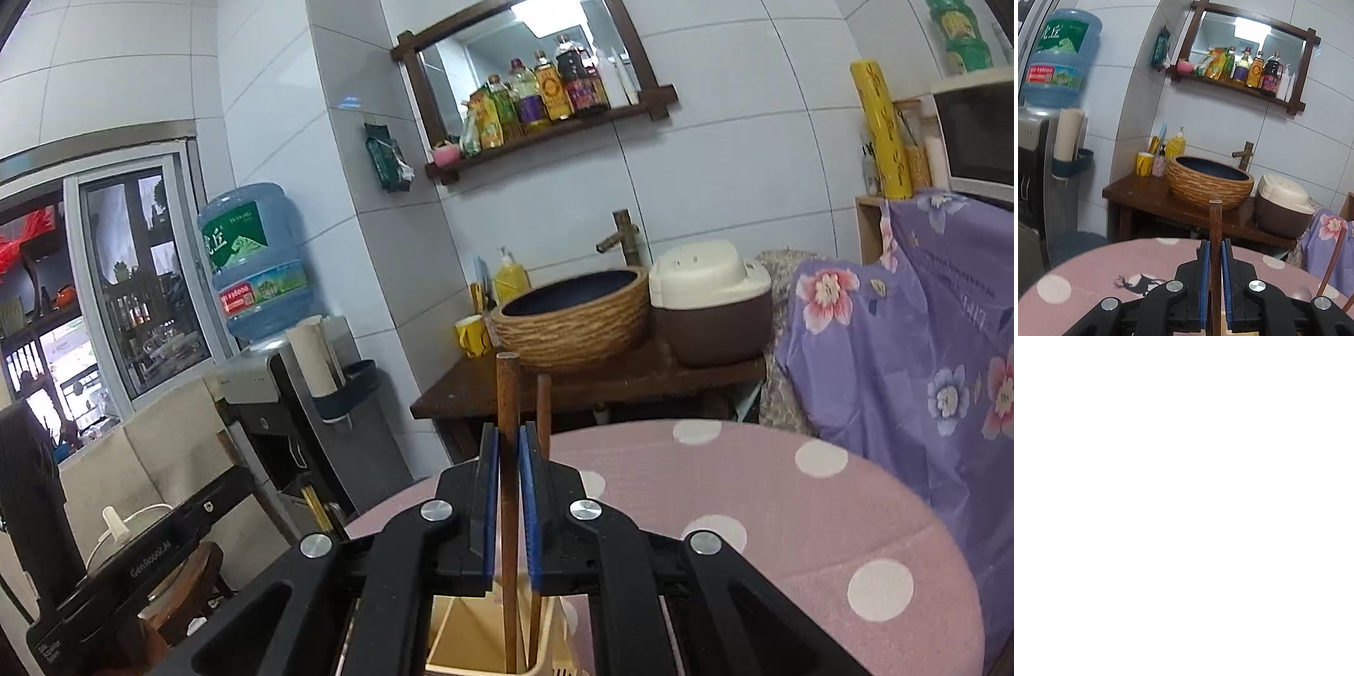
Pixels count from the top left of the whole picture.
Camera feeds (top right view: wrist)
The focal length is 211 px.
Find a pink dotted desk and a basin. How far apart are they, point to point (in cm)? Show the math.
Pink dotted desk: at (1078, 291), depth ≈ 29.1 cm
Basin: at (1210, 181), depth ≈ 75.0 cm
Gap across the image ≈ 31.8 cm
Depth gap = 75.0 − 29.1 = 45.9 cm
Straight-line distance = √(gap across the image² + depth gap²) = √(31.8² + 45.9²) = 55.8 cm
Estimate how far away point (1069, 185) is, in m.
0.727
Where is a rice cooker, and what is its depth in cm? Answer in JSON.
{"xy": [1284, 205], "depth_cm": 70.7}
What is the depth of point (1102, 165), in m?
0.778
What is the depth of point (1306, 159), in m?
1.147
